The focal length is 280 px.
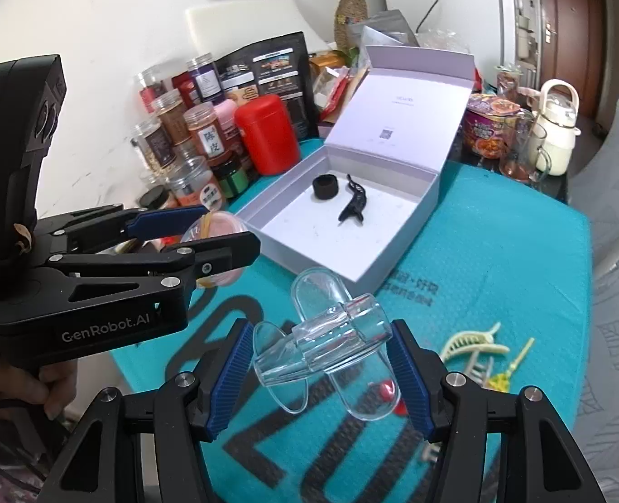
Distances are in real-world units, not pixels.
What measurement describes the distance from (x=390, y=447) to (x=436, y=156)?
383mm

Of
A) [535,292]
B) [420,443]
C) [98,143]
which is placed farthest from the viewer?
[98,143]

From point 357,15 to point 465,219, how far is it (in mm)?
723

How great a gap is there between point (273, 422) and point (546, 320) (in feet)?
1.10

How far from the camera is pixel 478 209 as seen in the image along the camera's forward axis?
36.9cm

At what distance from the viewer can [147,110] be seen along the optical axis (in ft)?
1.55

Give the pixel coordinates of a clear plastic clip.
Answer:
(326,340)

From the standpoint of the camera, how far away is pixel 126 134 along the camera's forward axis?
47.0cm

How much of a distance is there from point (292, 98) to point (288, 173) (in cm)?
21.5

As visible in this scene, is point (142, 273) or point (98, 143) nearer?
point (142, 273)

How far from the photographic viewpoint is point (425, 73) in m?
0.42

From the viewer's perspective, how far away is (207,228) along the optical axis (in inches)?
6.49

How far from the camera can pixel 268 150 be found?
517mm

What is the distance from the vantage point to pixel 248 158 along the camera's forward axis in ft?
1.92

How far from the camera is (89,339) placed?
6.7 centimetres

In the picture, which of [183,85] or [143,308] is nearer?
[143,308]

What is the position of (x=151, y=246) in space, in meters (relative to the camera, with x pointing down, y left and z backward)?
(-0.010, 0.315, -0.493)

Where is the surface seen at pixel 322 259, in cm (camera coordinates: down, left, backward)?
(1.1, -1.8, -38.2)
